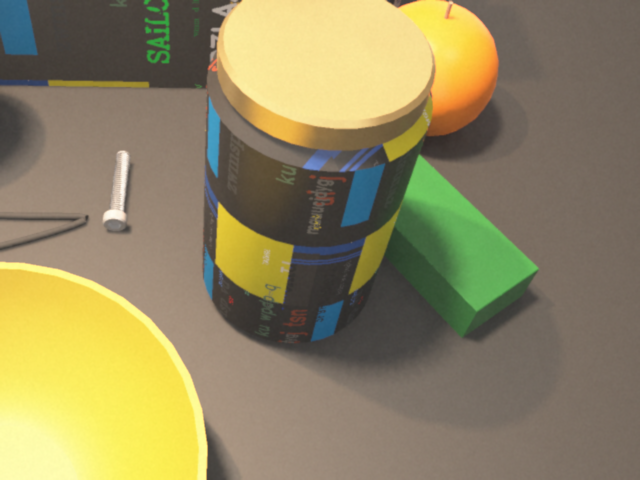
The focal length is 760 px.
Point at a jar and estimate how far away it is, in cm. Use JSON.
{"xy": [308, 158], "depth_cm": 26.9}
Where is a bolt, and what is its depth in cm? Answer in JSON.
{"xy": [118, 194], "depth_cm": 40.5}
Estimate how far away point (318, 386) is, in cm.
36.5
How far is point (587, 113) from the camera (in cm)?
51.4
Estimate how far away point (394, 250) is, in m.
0.407
